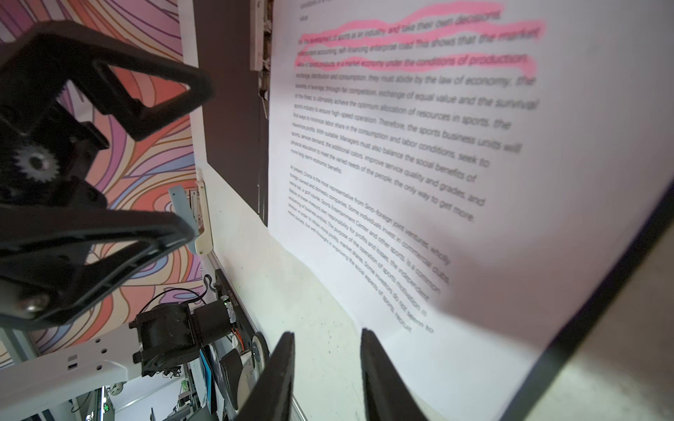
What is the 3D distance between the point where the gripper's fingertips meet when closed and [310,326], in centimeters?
15.0

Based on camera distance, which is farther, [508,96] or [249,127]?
[249,127]

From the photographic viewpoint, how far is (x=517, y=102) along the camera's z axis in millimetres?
79

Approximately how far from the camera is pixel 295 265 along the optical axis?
23.5 cm

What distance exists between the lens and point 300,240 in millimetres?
213

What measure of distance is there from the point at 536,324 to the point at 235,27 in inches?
12.77

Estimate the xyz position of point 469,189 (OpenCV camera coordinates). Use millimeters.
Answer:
(59, -8, 96)

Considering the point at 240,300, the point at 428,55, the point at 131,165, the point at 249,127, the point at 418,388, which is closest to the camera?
the point at 428,55

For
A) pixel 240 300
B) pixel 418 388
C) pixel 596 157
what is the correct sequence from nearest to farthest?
pixel 596 157, pixel 418 388, pixel 240 300

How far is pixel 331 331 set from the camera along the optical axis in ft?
0.669

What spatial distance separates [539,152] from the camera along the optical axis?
0.253ft

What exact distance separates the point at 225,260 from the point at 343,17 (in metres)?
0.435

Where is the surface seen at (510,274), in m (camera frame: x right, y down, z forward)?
(0.072, 0.023, 0.091)

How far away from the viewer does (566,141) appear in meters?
0.072

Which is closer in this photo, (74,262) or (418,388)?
(74,262)

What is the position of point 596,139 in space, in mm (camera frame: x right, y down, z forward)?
(78, -19, 67)

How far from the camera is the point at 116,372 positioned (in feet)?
1.051

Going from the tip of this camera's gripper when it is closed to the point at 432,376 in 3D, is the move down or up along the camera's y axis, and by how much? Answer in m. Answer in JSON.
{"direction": "down", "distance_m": 0.035}

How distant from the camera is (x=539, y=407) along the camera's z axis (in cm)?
9.2

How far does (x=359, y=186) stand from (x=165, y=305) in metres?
0.413

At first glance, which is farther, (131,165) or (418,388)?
(131,165)

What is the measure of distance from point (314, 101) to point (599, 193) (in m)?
0.146

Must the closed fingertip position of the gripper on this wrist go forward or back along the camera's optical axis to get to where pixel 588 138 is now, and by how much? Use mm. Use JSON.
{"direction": "back", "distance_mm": 26}

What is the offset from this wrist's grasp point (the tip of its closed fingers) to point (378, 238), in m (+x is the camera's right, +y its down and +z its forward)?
(0.032, -0.034, 0.046)

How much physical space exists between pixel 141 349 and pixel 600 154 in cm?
48.7

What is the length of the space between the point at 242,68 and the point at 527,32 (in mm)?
247

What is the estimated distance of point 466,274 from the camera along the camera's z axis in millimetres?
104
